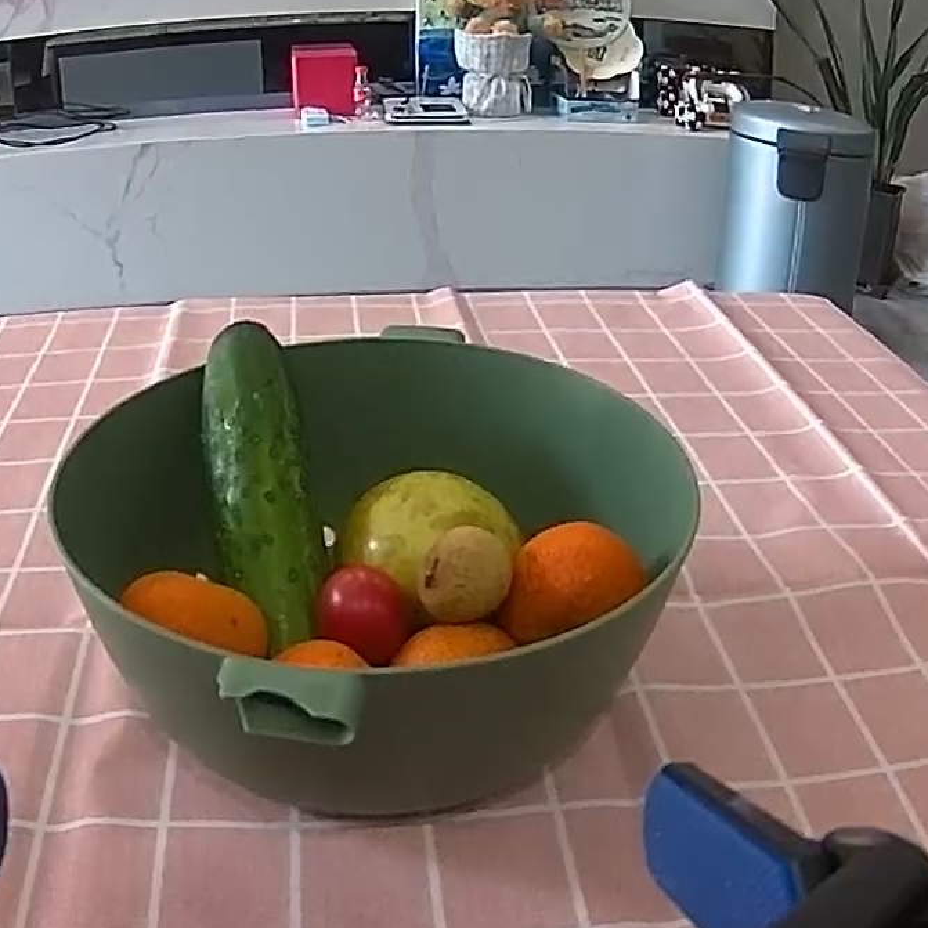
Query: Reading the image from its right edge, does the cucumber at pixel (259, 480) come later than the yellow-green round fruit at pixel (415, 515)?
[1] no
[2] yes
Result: 2
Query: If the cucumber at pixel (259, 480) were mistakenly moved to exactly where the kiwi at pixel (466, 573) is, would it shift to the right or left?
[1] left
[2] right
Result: 2
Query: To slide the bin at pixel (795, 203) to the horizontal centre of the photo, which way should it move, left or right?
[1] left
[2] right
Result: 1
